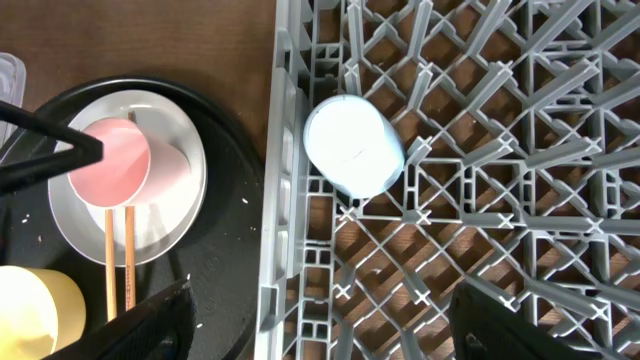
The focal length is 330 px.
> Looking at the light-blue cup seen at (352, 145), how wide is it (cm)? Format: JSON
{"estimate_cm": 5.7}
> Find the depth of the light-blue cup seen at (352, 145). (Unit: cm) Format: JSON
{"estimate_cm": 21.9}
